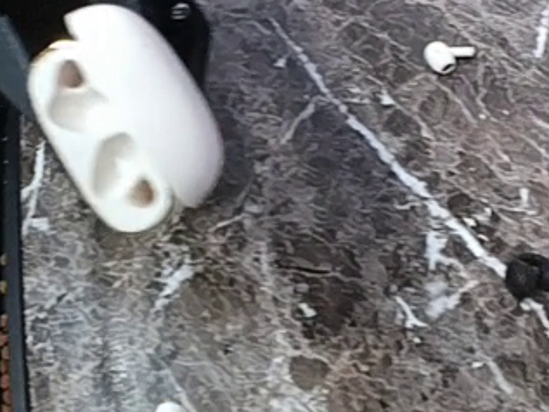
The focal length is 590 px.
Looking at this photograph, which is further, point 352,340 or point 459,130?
point 459,130

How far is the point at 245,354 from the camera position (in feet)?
0.837

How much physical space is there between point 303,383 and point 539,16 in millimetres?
274

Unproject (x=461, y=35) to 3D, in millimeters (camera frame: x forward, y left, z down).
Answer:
(350, -119, -104)

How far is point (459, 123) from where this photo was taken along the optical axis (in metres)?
0.310

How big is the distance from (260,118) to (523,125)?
0.147 meters

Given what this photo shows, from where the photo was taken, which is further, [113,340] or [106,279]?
[106,279]

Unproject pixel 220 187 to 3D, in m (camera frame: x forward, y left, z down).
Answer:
(0.310, 0.028, -0.010)

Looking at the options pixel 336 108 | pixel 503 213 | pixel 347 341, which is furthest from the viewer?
pixel 336 108

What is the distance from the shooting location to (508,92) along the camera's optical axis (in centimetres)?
31.8

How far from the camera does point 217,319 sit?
26.7 centimetres

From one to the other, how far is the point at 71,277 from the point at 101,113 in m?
0.174

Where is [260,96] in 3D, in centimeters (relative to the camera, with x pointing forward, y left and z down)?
(34.4, 0.7, -6.4)

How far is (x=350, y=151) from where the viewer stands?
1.020 ft

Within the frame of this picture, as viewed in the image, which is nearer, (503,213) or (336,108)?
(503,213)

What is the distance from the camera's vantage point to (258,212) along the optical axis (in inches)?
11.69

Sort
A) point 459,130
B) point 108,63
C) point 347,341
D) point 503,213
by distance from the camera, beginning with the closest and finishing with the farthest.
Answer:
point 108,63 < point 347,341 < point 503,213 < point 459,130

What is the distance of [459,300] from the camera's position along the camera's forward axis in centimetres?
25.5

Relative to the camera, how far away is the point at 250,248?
0.286 meters

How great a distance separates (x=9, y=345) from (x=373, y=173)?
0.669ft

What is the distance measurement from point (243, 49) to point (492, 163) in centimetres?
17.1

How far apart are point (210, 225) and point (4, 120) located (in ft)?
0.605

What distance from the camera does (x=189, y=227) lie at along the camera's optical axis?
0.977 ft
